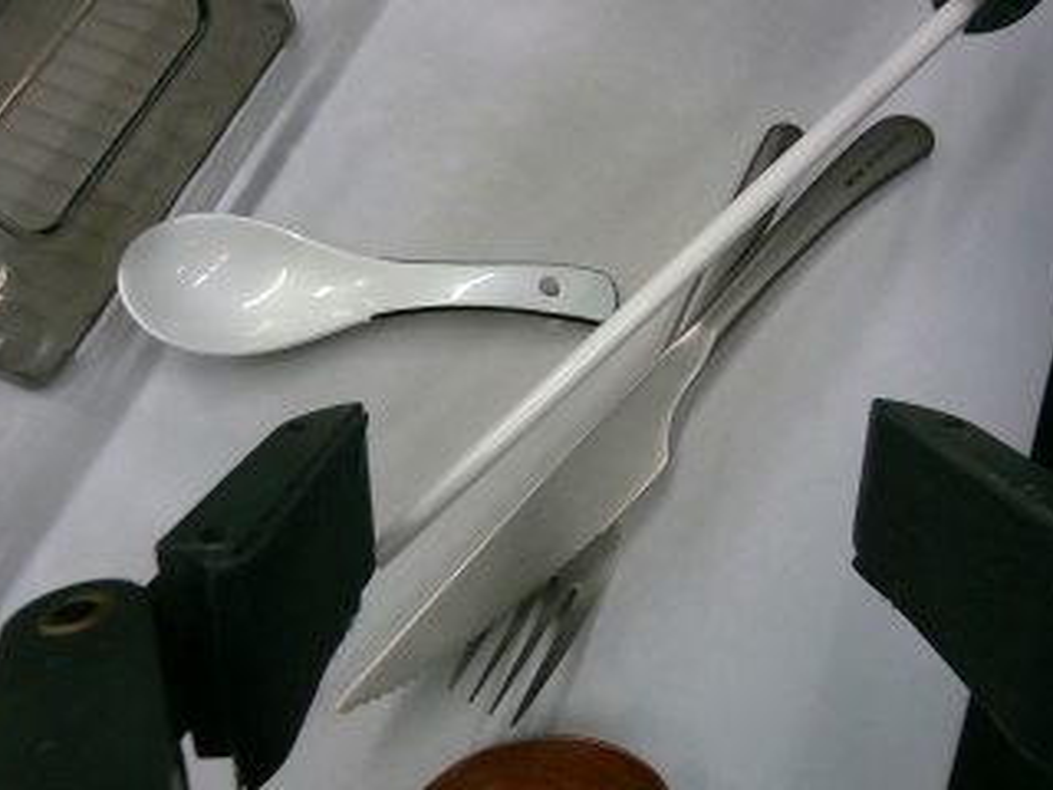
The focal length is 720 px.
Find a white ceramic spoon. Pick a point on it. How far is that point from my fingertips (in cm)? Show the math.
Where the fingertips would meet: at (619, 443), depth ≈ 11.4 cm
White ceramic spoon: at (238, 288), depth ≈ 19.8 cm
Forward = object depth - fingertip depth = 19.8 - 11.4 = 8.4 cm
Right of the fingertips ≈ -9.9 cm
Down from the fingertips ≈ -3.8 cm
Distance = sqrt(forward^2 + right^2 + down^2) = sqrt(8.4^2 + (-9.9)^2 + (-3.8)^2) = 13.5 cm
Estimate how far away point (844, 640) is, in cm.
18.0
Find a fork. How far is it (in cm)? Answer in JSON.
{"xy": [561, 604], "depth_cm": 18.4}
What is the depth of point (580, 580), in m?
0.185
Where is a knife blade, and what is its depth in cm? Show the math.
Location: (610, 469)
Edge pixels: (619, 404), (667, 449)
Size in the image = sqrt((667 - 619)^2 + (449 - 404)^2) = 66 px
Real size ≈ 1.7 cm
Depth = focal length * real size / size in the image = 720 * 1.7 / 66 = 18.5 cm
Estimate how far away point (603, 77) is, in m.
0.235
